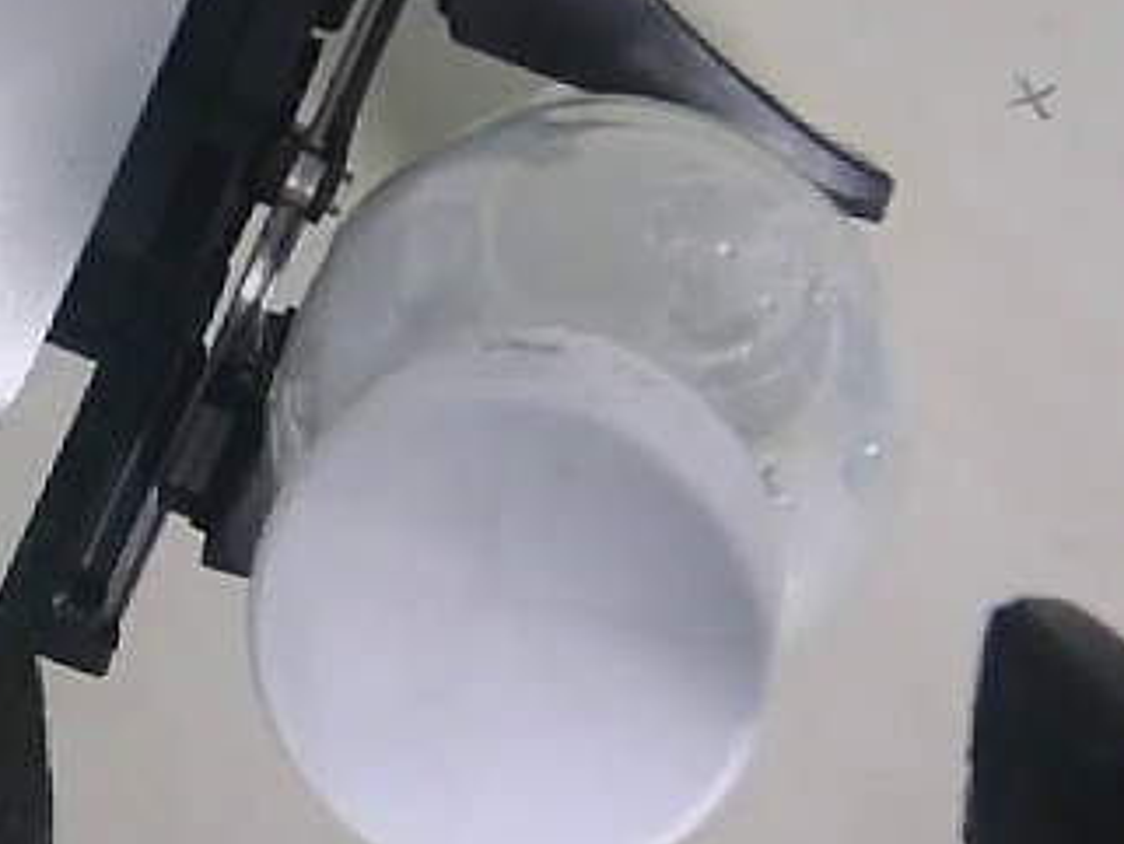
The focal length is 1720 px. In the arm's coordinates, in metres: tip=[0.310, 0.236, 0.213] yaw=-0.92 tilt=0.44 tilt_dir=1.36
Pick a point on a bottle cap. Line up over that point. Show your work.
Bottle cap: at (509, 614)
Where the gripper would land: (540, 712)
Offset right in the image ≈ -0.002 m
Offset up in the image ≈ 0.008 m
Image right, in the arm's axes = (cos(yaw), sin(yaw)) = (cos(-0.92), sin(-0.92)) = (0.606, -0.796)
Image up, in the arm's axes = (-sin(yaw), cos(yaw)) = (0.796, 0.606)
Move = offset right * image right + offset up * image up = -0.002 * (0.606, -0.796) + 0.008 * (0.796, 0.606) = (0.005, 0.006) m
Target = tip + move = (0.310, 0.236) + (0.005, 0.006) = (0.315, 0.242) m
Length of the move = sqrt(0.005^2 + 0.006^2) = 0.008 m
Already lined up (within 0.02 m)? 0.008 < 0.02, so yes
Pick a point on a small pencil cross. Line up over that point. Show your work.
Small pencil cross: at (1038, 103)
Where the gripper would land: (540, 712)
Offset right in the image ≈ 0.039 m
Offset up in the image ≈ 0.058 m
Image right, in the arm's axes = (cos(yaw), sin(yaw)) = (cos(-0.92), sin(-0.92)) = (0.606, -0.796)
Image up, in the arm's axes = (-sin(yaw), cos(yaw)) = (0.796, 0.606)
Move = offset right * image right + offset up * image up = 0.039 * (0.606, -0.796) + 0.058 * (0.796, 0.606) = (0.070, 0.004) m
Target = tip + move = (0.310, 0.236) + (0.070, 0.004) = (0.380, 0.240) m
Length of the move = sqrt(0.070^2 + 0.004^2) = 0.070 m
Already lined up (within 0.02 m)? 0.070 >= 0.02, so no
